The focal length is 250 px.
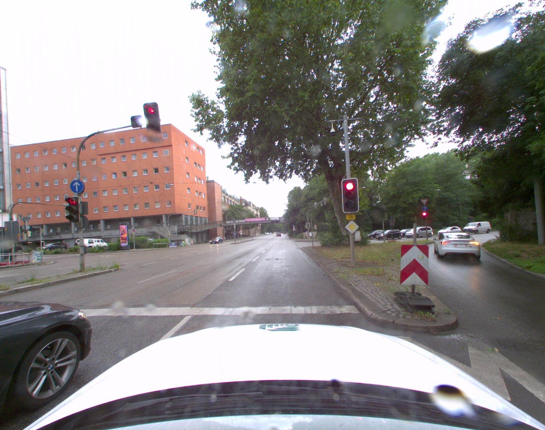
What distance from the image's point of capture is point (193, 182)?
66682 millimetres

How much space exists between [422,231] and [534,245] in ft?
77.1

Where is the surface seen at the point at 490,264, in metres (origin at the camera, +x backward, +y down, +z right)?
(-10.62, 2.19, 9.68)

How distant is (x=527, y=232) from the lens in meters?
17.5

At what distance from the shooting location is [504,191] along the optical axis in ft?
62.8

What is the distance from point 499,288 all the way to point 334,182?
17.1m

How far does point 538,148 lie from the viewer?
25.8 ft

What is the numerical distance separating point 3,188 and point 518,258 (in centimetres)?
3974

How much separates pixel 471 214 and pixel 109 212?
89.7 metres

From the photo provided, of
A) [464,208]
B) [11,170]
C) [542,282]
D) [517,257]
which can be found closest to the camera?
[542,282]

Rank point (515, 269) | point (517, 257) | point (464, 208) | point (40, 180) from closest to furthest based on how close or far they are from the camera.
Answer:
point (515, 269) < point (517, 257) < point (464, 208) < point (40, 180)

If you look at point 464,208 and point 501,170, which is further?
point 464,208

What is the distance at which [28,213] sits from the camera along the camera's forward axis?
2519 inches

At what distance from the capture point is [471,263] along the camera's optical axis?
448 inches

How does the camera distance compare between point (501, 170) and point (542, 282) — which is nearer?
point (542, 282)

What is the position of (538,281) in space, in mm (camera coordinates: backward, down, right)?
(-7512, 2066, 8401)

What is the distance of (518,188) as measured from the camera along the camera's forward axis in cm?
1927

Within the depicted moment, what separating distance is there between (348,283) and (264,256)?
419 inches

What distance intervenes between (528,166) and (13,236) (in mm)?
36448

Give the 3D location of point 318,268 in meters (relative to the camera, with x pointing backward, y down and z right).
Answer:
(-10.10, 2.20, 1.94)

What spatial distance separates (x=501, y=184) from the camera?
63.1 feet

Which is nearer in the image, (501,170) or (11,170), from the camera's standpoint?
(501,170)

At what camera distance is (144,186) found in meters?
58.9
